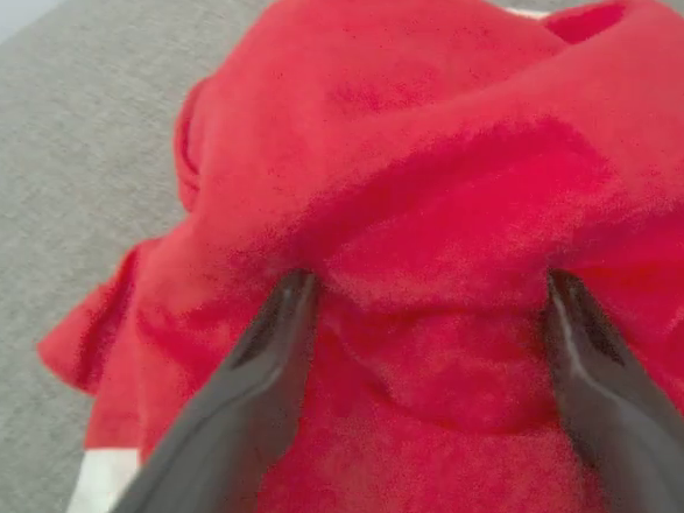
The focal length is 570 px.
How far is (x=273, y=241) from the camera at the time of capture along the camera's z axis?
10.3 centimetres

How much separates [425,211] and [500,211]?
1.3cm

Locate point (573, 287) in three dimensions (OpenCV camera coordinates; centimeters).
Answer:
(3.9, 0.6, 9.4)

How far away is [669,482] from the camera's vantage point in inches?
2.38

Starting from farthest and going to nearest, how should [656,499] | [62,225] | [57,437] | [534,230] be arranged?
[62,225]
[57,437]
[534,230]
[656,499]

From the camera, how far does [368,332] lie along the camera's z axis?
10.9 cm

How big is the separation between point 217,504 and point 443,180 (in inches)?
2.31

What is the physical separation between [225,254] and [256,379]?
0.03 m

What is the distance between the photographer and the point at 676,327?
101mm

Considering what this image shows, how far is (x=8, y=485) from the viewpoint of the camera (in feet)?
0.48

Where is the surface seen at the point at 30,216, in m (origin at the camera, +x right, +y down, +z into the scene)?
(-0.096, -0.013, 0.199)

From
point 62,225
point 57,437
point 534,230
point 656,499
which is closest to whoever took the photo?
point 656,499

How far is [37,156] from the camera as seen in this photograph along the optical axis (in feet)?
0.71

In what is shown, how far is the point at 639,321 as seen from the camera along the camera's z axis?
0.10m

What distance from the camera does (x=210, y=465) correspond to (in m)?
0.07

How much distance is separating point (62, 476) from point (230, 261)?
0.245ft

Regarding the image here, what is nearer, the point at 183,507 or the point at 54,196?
the point at 183,507

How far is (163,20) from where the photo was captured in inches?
10.07

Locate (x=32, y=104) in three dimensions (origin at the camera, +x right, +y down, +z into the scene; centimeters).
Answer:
(-11.8, -5.9, 24.0)

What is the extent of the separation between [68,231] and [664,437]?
0.17 m

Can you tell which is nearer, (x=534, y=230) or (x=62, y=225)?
(x=534, y=230)

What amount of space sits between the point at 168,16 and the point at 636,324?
0.23 meters
